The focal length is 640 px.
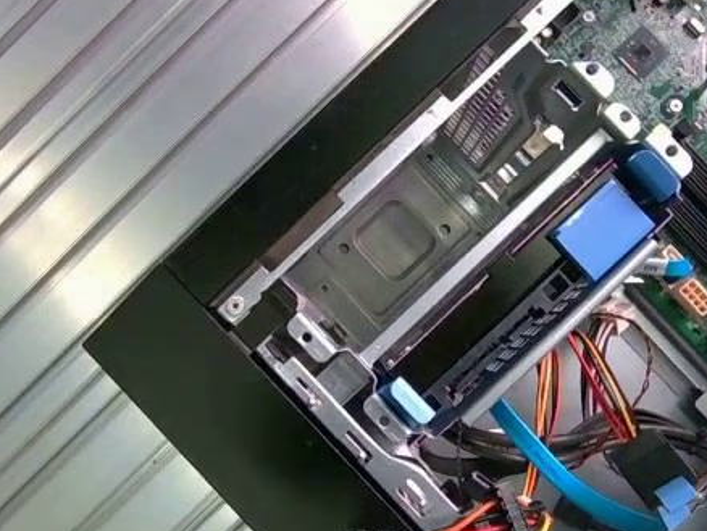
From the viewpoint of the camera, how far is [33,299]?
36.9cm

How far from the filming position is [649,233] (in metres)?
0.211

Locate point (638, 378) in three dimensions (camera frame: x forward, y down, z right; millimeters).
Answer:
(355, 63, 159)

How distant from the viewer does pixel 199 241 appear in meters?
0.191

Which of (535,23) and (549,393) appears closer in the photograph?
(535,23)

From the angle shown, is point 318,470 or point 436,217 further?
point 436,217

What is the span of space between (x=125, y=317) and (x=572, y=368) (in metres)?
0.257

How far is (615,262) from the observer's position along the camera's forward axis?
0.208 m

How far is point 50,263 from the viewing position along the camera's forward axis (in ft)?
1.215

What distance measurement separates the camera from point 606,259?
206 millimetres

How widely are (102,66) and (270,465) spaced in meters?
0.287

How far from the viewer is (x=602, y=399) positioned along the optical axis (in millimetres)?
283

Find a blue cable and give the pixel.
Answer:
[560, 472]

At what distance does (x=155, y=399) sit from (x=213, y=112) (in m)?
0.228

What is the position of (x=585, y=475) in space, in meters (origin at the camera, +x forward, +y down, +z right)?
(0.352, 0.118, 0.130)

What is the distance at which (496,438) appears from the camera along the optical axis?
28.5 cm

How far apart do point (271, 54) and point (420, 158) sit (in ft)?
0.348

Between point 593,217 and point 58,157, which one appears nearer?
point 593,217
